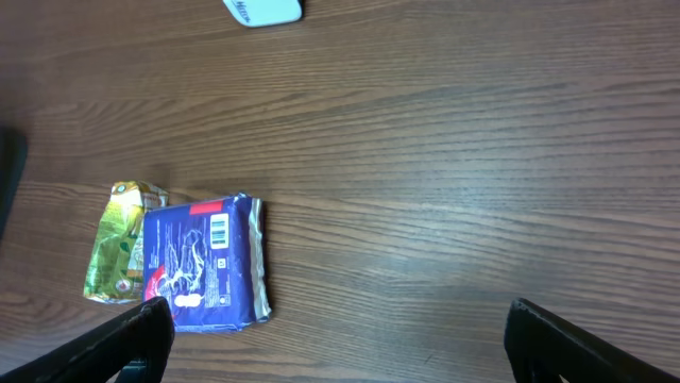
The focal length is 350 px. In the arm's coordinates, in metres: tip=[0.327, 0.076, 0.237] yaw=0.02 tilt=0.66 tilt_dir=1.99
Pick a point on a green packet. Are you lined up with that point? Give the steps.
Green packet: at (114, 280)
Going straight down, the gripper lands at: (412, 270)
Error right in the picture ≈ -0.323 m
Error up in the picture ≈ -0.018 m
Picture right, in the arm's axes = (cos(yaw), sin(yaw)) = (cos(0.02), sin(0.02)) = (1.000, 0.020)
Picture up, in the arm's axes = (-sin(yaw), cos(yaw)) = (-0.020, 1.000)
Move = error right × picture right + error up × picture up = -0.323 × (1.000, 0.020) + (-0.018) × (-0.020, 1.000) = (-0.323, -0.024) m
Target = tip + move = (0.327, 0.076) + (-0.323, -0.024) = (0.004, 0.052) m
Distance to move = √((-0.323)² + (-0.024)²) = 0.324 m
Lined up (within 0.02 m)? 0.324 ≥ 0.02, so no
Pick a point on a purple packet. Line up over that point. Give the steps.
Purple packet: at (204, 267)
Going straight down, the gripper lands at: (412, 270)
Error right in the picture ≈ -0.190 m
Error up in the picture ≈ 0.001 m
Picture right, in the arm's axes = (cos(yaw), sin(yaw)) = (cos(0.02), sin(0.02)) = (1.000, 0.020)
Picture up, in the arm's axes = (-sin(yaw), cos(yaw)) = (-0.020, 1.000)
Move = error right × picture right + error up × picture up = -0.190 × (1.000, 0.020) + 0.001 × (-0.020, 1.000) = (-0.190, -0.003) m
Target = tip + move = (0.327, 0.076) + (-0.190, -0.003) = (0.137, 0.073) m
Distance to move = √((-0.190)² + (-0.003)²) = 0.190 m
Lined up before the move (within 0.02 m)? 0.190 ≥ 0.02, so no
